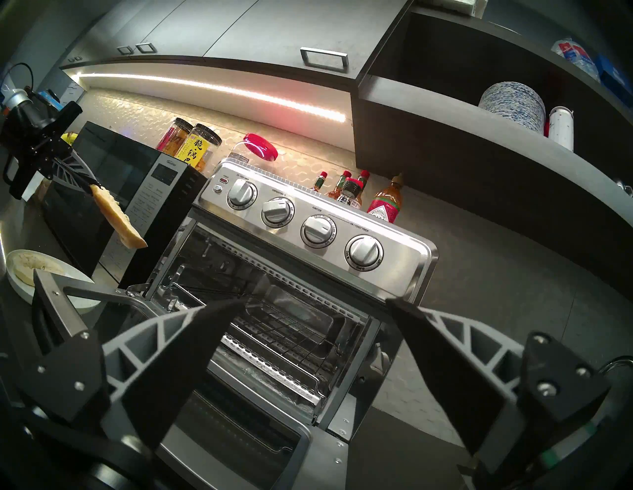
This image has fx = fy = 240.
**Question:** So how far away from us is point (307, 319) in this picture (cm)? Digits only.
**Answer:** 34.9

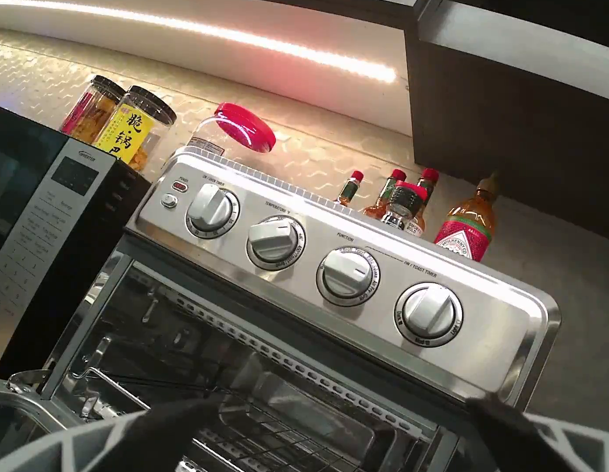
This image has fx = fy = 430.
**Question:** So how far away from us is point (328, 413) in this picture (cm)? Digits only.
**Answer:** 33.6

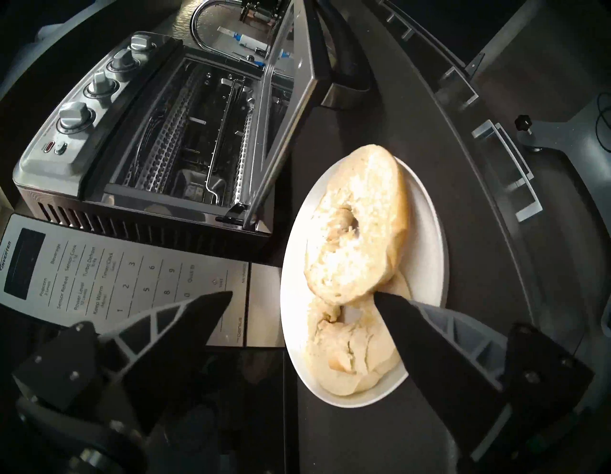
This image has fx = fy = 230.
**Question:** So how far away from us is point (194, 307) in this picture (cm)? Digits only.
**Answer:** 8.8

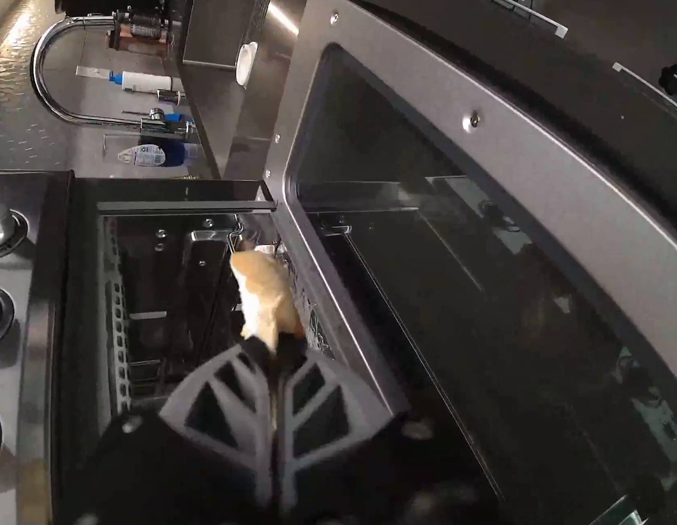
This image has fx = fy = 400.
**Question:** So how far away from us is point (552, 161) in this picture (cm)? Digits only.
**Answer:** 14.2

